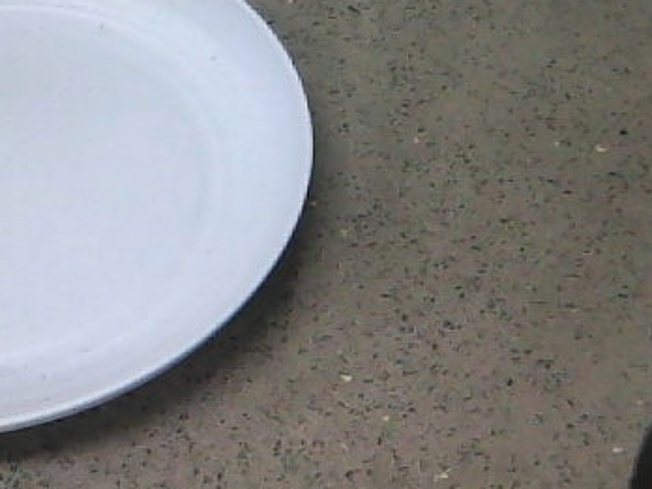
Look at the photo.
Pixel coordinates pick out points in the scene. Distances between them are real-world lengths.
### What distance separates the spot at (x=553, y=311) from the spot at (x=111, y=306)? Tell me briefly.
Just about 6 in.

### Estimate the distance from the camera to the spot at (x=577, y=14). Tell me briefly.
About 17 in from the camera.

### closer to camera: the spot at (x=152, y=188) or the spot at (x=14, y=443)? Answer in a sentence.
It's the spot at (x=14, y=443).

